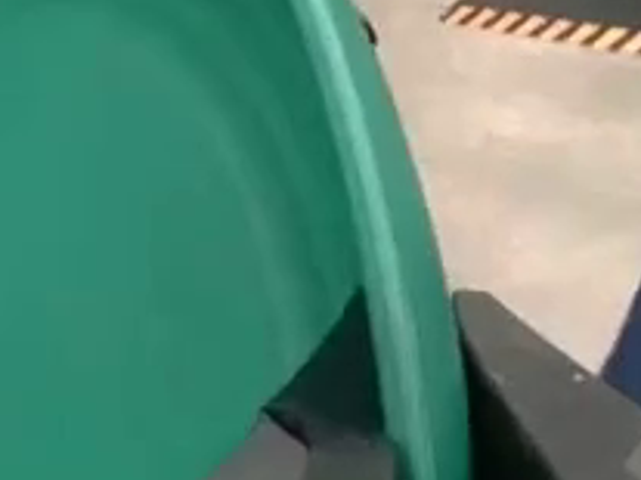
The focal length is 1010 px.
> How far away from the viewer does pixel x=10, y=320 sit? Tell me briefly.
I'd estimate 17.2 centimetres.
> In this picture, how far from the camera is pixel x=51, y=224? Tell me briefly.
Roughly 16.5 centimetres.
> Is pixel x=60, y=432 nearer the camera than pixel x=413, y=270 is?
Nope.
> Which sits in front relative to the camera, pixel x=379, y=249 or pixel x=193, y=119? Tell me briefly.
It's pixel x=379, y=249.
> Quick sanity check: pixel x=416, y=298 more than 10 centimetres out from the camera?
Nope.
